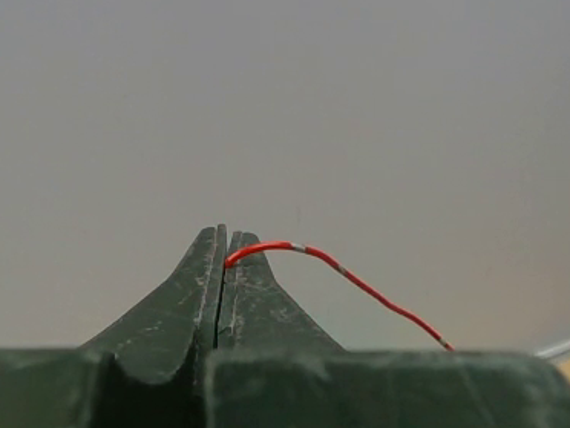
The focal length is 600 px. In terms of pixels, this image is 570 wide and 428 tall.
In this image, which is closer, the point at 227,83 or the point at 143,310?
the point at 143,310

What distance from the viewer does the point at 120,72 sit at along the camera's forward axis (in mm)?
516

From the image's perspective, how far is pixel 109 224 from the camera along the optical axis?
575 mm

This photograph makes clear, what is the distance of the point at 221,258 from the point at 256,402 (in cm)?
8.8

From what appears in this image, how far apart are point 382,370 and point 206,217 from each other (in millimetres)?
582

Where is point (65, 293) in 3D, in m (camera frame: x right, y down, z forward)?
(-0.219, 0.079, 0.590)

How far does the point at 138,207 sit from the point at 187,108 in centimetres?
10.9

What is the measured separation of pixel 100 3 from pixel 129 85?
74mm

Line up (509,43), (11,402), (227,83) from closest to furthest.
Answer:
(11,402) → (227,83) → (509,43)

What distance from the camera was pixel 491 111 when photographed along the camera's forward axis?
2.234 ft

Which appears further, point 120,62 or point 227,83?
point 227,83

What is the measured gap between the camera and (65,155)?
0.53 metres

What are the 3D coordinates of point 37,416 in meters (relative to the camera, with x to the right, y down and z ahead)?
(-0.013, 0.011, 0.032)

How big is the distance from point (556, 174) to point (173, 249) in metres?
0.48

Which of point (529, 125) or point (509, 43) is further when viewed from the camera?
point (529, 125)

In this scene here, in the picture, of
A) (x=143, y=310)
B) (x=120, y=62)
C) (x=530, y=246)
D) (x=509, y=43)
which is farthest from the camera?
(x=530, y=246)

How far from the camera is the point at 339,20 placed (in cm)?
56.9

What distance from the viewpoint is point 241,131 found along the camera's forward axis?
0.58 meters

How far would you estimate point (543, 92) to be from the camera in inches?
27.41

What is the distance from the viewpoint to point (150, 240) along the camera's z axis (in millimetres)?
599

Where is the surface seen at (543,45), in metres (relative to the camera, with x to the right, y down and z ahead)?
(0.286, -0.188, 0.667)

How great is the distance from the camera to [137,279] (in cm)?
61.3

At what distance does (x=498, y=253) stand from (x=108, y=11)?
22.00 inches
